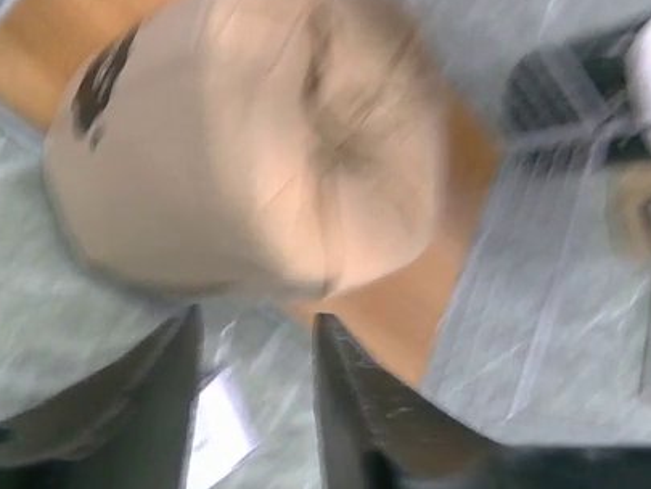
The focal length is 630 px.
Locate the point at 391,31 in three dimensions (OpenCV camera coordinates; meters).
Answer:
(0.021, -0.069, 0.207)

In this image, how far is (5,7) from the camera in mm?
237

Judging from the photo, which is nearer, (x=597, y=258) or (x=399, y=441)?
(x=399, y=441)

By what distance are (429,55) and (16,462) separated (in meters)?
0.197

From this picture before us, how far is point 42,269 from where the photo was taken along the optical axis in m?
0.254

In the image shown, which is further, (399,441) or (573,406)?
(573,406)

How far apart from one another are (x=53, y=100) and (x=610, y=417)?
535mm

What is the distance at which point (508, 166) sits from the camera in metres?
0.486

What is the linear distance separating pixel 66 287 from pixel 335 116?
144mm

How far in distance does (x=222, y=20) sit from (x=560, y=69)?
35.0cm

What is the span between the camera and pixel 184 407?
0.129 m

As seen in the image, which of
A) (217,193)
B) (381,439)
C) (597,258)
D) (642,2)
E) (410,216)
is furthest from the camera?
(642,2)

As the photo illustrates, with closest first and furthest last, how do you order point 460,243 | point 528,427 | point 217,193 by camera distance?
point 217,193 → point 460,243 → point 528,427

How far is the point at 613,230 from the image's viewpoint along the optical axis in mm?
594

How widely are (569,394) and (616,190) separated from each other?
0.192 metres

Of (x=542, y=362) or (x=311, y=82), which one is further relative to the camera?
(x=542, y=362)

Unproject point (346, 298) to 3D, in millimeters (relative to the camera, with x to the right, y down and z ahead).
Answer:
(11, 30, 351)

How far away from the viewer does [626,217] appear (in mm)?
580

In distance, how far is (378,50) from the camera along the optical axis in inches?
7.91

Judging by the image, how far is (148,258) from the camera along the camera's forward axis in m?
0.218

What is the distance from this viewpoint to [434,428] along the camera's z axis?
0.081m

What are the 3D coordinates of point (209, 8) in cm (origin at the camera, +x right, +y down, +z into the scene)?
(-3.2, -6.5, 17.1)
